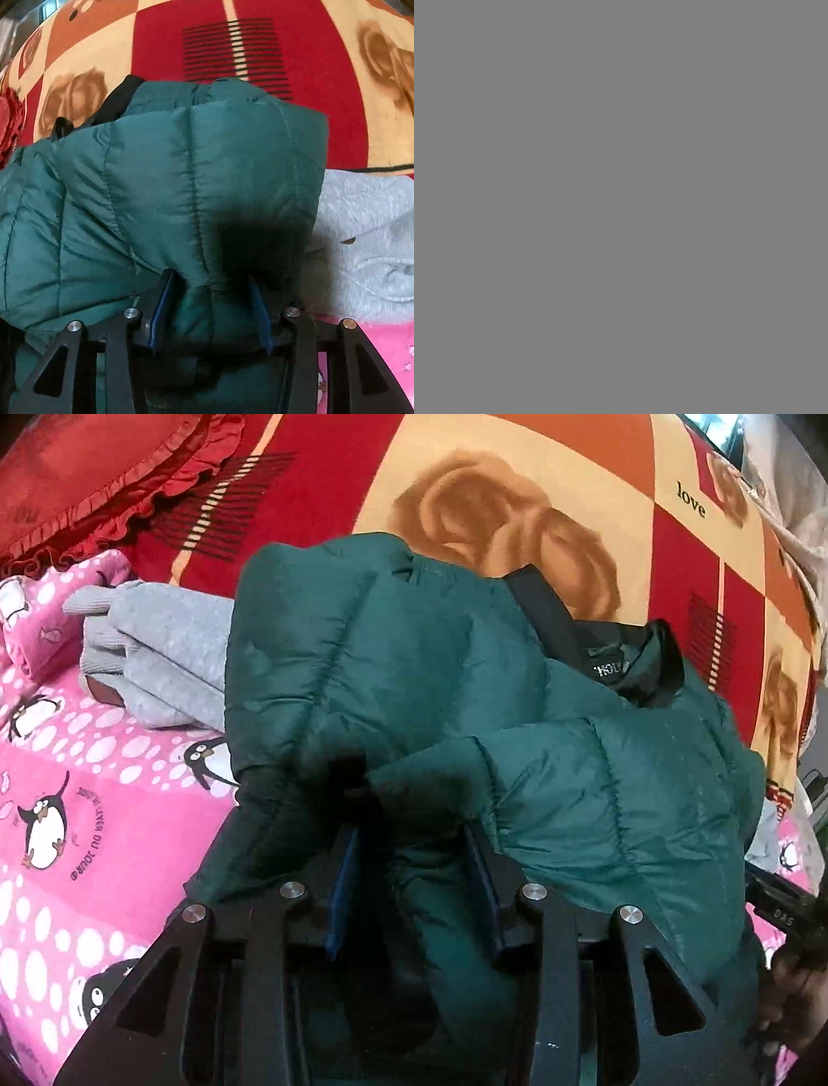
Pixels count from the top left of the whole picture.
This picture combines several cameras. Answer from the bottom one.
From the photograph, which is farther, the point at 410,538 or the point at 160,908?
the point at 410,538

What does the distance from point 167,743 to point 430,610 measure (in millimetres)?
156

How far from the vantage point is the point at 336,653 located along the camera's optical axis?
0.382 feet

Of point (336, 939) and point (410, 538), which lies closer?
point (336, 939)

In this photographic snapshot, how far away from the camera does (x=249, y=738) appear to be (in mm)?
105

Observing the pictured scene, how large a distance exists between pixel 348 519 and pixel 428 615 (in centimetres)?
13.7

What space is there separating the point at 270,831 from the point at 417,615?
4.10 inches

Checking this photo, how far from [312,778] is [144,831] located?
0.087 m

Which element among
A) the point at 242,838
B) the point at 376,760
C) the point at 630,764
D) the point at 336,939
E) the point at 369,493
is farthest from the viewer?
the point at 369,493

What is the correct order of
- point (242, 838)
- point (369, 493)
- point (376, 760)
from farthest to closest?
1. point (369, 493)
2. point (376, 760)
3. point (242, 838)

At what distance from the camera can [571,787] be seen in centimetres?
12.7

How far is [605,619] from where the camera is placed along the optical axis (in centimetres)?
23.2

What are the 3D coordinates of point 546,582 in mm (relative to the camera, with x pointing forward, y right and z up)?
(205, 96, 120)

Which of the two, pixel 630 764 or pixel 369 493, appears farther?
pixel 369 493

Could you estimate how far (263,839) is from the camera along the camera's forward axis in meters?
0.095

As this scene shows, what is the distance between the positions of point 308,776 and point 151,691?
0.396 ft

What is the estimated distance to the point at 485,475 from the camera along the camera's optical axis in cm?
19.6

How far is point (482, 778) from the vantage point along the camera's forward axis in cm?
12.0

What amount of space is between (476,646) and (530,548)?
140 millimetres

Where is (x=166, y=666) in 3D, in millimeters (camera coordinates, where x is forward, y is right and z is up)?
(137, -131, 45)

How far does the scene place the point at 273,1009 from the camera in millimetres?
42

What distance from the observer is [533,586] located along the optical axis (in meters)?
0.204

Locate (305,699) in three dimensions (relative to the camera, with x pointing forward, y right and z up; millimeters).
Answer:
(109, -37, 17)
